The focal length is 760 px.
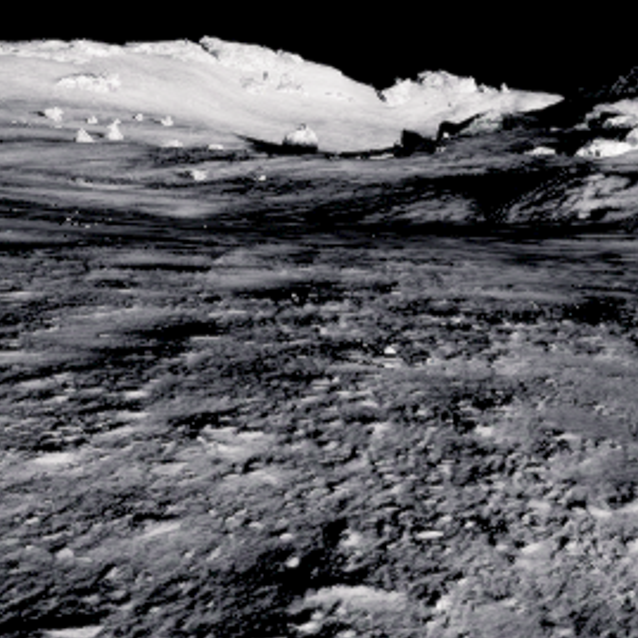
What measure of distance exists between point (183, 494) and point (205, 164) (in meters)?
47.4

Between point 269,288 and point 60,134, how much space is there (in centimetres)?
7825

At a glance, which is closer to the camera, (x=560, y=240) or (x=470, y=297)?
(x=470, y=297)

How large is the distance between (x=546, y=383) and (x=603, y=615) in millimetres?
1737

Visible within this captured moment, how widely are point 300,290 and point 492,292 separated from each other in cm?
163

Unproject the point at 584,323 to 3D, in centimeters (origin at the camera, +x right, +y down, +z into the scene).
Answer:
(173, 3, 474)

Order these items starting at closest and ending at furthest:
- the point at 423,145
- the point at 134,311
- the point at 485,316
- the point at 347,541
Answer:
the point at 347,541, the point at 134,311, the point at 485,316, the point at 423,145

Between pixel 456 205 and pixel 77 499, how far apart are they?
91.9 ft

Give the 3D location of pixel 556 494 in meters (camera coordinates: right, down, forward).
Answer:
(0.64, 0.46, 2.02)

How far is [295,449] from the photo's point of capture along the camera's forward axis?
224 cm

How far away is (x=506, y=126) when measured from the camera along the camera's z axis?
6975 cm

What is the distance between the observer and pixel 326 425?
2.44 metres

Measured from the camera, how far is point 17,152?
5163 cm

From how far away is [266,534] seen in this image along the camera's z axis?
1.76 metres

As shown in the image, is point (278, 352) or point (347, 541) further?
point (278, 352)

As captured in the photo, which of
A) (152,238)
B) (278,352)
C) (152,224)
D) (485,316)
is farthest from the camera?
(152,224)

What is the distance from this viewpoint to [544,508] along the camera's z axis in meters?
1.94

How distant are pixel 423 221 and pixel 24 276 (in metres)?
22.2

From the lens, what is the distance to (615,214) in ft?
83.5

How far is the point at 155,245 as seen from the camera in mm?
6694

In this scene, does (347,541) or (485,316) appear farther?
(485,316)

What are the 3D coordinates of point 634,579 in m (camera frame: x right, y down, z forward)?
(0.68, 0.56, 1.62)

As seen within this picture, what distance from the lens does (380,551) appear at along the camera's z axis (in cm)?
170
